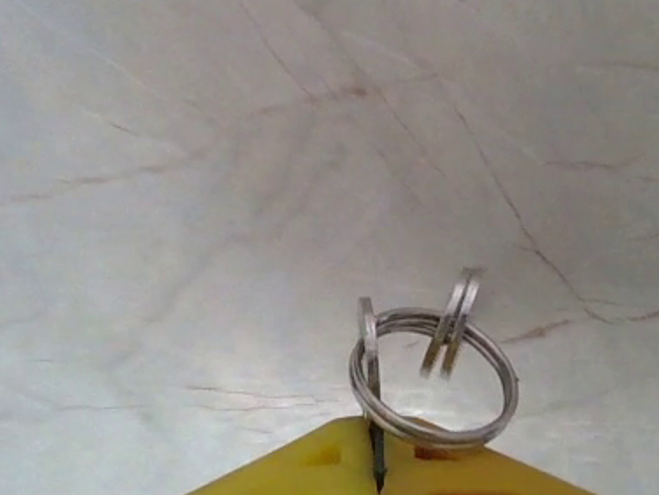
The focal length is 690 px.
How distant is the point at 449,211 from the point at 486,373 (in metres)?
0.03

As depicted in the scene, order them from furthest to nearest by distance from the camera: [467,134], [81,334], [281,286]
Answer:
[81,334]
[281,286]
[467,134]

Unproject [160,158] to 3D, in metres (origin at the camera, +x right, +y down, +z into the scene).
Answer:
(-0.034, -0.018, 0.142)

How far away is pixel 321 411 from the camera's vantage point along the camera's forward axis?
14.4 cm

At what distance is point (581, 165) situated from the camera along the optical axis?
0.11m

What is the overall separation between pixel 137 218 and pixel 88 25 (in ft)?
0.13

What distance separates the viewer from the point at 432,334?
0.13 meters

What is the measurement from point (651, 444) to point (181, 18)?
117mm

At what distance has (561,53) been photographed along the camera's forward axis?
110 mm

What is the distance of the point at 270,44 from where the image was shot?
127 mm

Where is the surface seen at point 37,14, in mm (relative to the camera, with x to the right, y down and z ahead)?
(-61, -48, 143)

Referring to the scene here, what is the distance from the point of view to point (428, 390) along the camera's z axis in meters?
0.13

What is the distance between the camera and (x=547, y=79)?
4.40 inches

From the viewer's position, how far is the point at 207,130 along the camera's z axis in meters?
0.14

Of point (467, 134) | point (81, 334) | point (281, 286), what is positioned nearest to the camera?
point (467, 134)

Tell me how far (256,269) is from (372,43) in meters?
0.05

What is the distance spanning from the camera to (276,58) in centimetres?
12.7

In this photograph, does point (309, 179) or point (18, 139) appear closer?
point (309, 179)

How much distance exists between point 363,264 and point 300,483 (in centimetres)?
6.2

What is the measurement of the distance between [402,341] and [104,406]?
7.5 centimetres

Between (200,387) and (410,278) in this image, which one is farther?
(200,387)

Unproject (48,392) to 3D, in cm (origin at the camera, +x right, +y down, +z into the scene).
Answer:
(-6.6, 3.4, 16.9)
